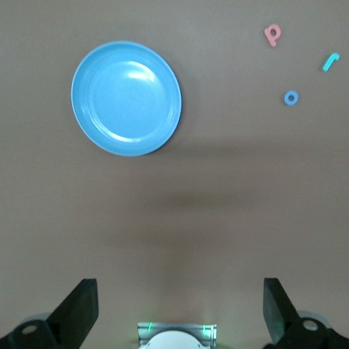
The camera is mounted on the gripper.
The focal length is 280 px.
Q: Robot, how far are your fingertips from the blue plate at (125, 97)?
A: 0.429m.
